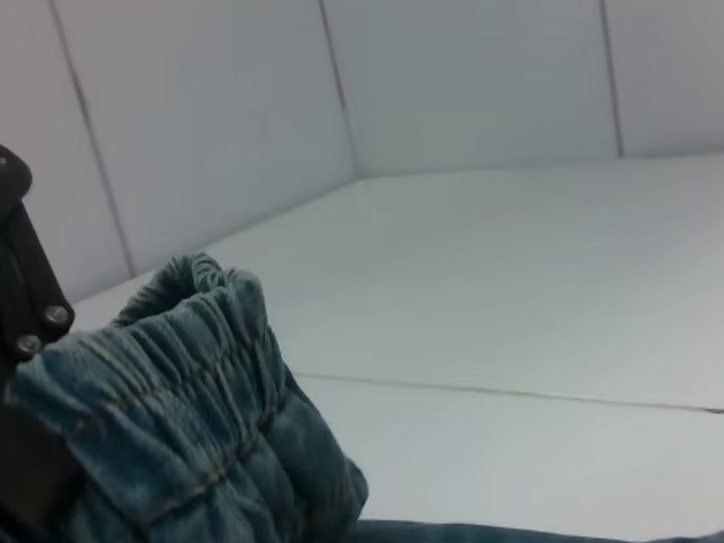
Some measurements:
Say the depth of the ruched waist located at column 178, row 387.
30.8 cm
Find the depth of the point at column 333, row 422.
57.5 cm
Give me the depth of the point at column 301, row 136.
126.8 cm
How far is the point at column 293, row 288 from me, looking through this camera?
89.6 cm
Estimate the depth separation of the point at column 353, row 164 relative to the point at column 94, row 280.
27.9 cm
i need the depth for the point at column 204, row 391
31.3 cm
